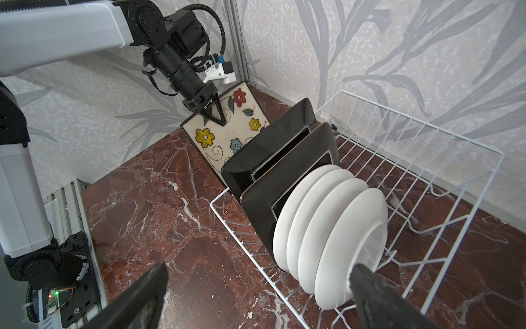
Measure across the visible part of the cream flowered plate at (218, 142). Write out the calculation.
Actual size ≈ 21.0 cm
Edges: (201, 155), (262, 112)
Size in the image = √((262 − 201)² + (155 − 112)²) = 75 px
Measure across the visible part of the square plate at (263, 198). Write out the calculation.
Actual size ≈ 20.2 cm
Edges: (255, 230), (329, 124)
Size in the image = √((329 − 255)² + (230 − 124)²) = 129 px
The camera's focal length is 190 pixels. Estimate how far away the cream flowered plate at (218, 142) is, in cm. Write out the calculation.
Depth = focal length × actual size / size in the image = 190 × 21.0 / 75 = 53.2 cm
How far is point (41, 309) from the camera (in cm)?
41.0
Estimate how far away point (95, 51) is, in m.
0.29
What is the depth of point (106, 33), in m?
0.29
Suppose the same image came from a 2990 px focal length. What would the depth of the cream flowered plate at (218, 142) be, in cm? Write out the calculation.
Depth = focal length × actual size / size in the image = 2990 × 21.0 / 75 = 837.2 cm
